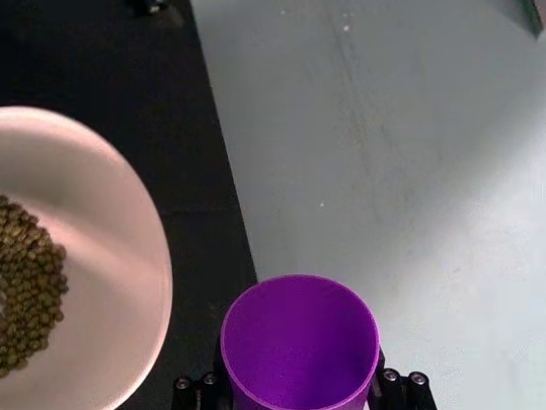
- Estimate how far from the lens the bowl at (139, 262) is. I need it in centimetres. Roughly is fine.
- 23 cm
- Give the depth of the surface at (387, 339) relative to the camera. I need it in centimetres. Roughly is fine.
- 75 cm
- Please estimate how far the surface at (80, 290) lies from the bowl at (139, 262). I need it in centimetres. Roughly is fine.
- 4 cm
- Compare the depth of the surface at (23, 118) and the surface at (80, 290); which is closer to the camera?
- the surface at (23, 118)
